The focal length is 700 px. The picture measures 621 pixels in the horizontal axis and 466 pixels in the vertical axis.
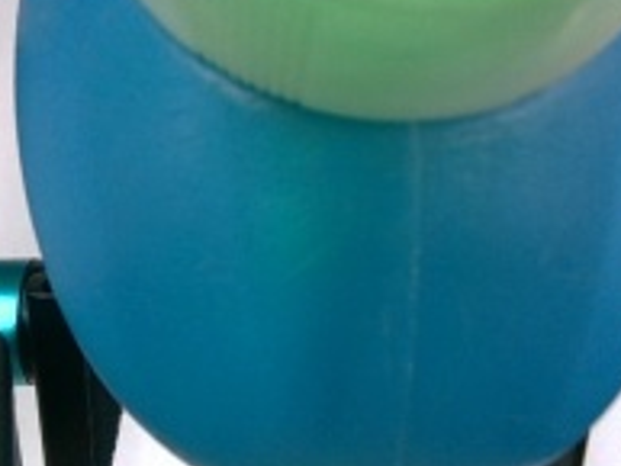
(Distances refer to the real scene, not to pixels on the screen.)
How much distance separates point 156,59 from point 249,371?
1.11 inches

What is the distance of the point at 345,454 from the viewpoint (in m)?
0.07

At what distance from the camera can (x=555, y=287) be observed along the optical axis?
64 mm

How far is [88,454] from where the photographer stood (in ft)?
0.28

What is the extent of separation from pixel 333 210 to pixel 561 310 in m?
0.02

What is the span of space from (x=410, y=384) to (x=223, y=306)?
18 millimetres

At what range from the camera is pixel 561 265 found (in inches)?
2.50

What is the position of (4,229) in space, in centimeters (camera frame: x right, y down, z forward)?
(-13.8, -0.1, 30.1)

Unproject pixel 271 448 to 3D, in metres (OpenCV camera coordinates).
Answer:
(-0.004, 0.020, 0.066)

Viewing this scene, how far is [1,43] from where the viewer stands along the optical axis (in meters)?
0.33

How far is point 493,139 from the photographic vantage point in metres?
0.06

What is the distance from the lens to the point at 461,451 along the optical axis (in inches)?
2.69

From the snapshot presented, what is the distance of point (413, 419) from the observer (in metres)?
0.07

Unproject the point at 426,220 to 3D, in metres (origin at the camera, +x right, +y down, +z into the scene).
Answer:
(0.009, -0.001, 0.059)

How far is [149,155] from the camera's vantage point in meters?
0.06

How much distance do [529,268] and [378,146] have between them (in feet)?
0.06

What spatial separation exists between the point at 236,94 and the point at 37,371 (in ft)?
0.15

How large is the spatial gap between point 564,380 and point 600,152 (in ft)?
0.07
